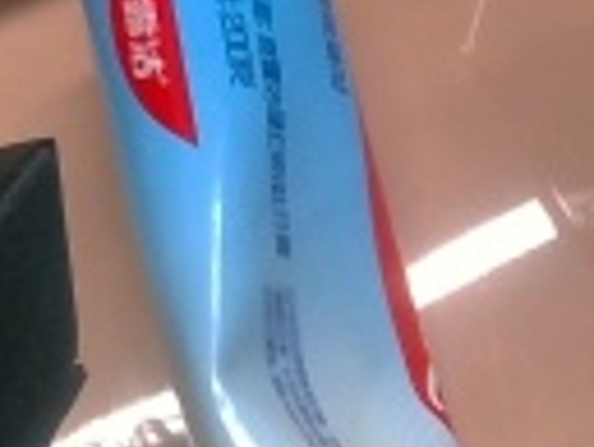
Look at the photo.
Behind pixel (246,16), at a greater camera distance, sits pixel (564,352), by 23 mm.
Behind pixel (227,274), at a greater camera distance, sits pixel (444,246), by 40 mm.
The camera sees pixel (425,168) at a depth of 167 mm.
